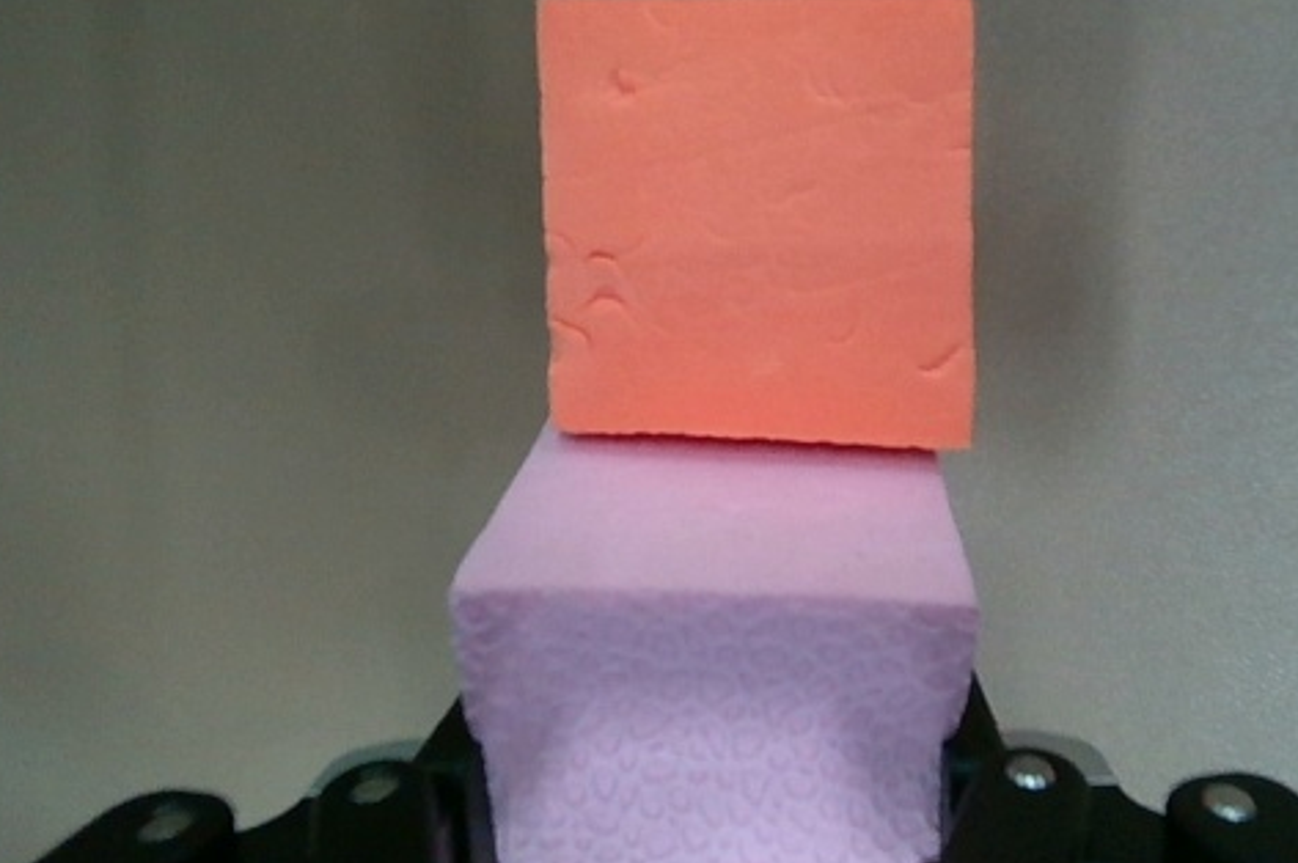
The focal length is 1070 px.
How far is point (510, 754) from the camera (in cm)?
12.6
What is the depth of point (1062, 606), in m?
0.205
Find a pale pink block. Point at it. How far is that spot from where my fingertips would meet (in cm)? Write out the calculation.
Where the fingertips would meet: pixel (730, 669), depth: about 16.4 cm
Pale pink block: pixel (713, 715), depth: about 12.5 cm
Forward = object depth - fingertip depth = 12.5 - 16.4 = -3.9 cm
Right of the fingertips: about 0.1 cm
Down from the fingertips: about -0.9 cm
Total distance = sqrt(forward^2 + right^2 + down^2) = sqrt((-3.9)^2 + 0.1^2 + (-0.9)^2) = 4.0 cm
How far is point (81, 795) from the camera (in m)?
0.271
